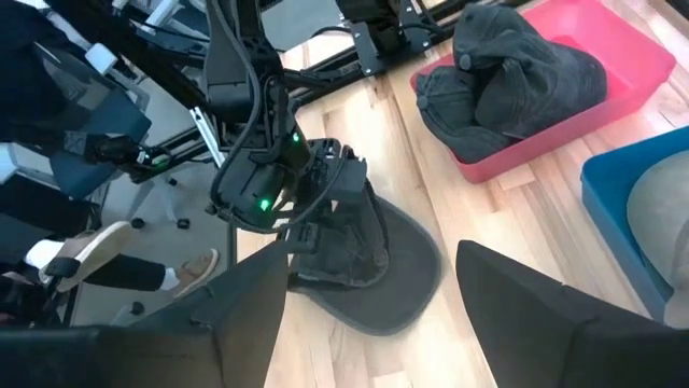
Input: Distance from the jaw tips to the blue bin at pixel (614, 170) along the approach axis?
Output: That'd be 27.4 cm.
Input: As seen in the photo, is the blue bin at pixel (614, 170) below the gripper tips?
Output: No.
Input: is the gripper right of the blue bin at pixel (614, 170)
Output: No.
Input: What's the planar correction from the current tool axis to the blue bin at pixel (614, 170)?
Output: The gripper should go 29.2 cm right and 5.2 cm down.
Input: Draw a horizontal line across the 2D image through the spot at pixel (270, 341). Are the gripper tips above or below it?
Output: The gripper tips appear above the spot at pixel (270, 341) in the 2D image.
